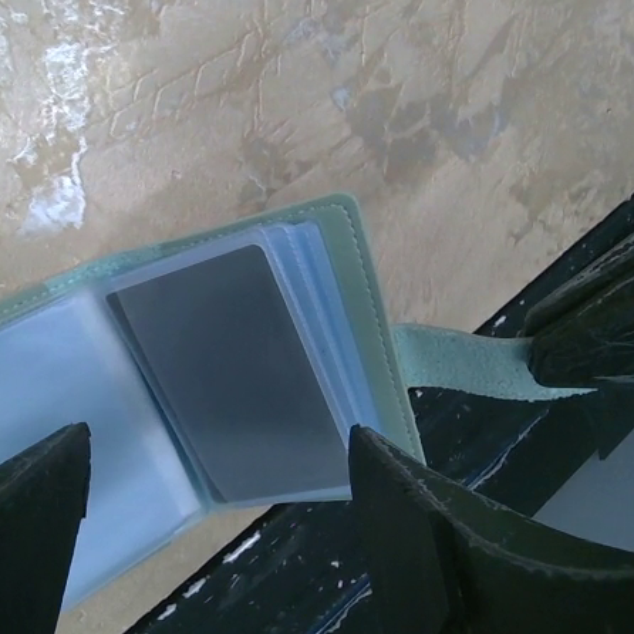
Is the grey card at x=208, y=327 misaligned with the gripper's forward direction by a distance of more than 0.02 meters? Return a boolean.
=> False
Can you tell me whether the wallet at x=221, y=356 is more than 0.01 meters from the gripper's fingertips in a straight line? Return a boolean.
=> True
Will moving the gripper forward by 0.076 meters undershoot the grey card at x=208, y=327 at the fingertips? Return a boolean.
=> False
